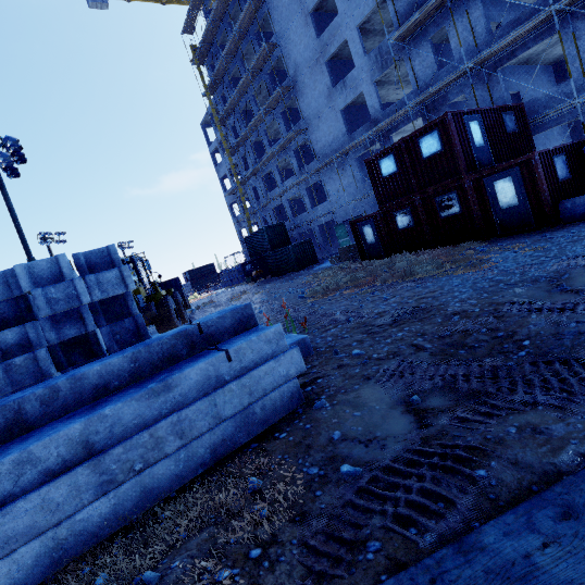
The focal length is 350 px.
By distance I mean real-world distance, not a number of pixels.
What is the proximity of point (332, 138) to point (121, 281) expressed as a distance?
28.4 m

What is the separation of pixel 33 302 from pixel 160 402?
2.70m

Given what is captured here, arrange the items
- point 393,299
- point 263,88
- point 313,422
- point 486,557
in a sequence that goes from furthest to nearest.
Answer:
point 263,88 > point 393,299 > point 313,422 > point 486,557

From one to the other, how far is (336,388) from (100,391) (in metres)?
2.99

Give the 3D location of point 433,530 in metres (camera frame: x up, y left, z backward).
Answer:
(-1.59, -0.95, -2.40)

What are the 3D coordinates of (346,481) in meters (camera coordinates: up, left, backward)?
(-1.69, -0.49, -3.21)

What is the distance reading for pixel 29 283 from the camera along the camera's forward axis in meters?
4.66

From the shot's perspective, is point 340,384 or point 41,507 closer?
point 41,507

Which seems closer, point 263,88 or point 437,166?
point 437,166

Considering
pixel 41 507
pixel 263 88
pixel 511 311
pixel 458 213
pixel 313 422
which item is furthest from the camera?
pixel 263 88

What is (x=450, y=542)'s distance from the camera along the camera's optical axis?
7.59 feet

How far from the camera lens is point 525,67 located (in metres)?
20.1

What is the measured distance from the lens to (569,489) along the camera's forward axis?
2271 millimetres

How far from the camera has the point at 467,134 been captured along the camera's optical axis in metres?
13.4

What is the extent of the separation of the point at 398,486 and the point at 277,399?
2.12 m

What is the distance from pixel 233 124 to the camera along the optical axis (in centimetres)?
4328

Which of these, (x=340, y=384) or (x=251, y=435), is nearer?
(x=251, y=435)

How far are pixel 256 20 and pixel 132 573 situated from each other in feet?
135

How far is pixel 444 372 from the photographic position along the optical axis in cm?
444

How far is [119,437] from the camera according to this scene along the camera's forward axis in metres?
3.72

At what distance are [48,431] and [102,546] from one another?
119 cm

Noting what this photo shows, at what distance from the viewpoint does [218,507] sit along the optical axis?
131 inches

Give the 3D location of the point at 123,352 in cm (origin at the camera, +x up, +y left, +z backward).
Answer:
(-75, 213, -451)
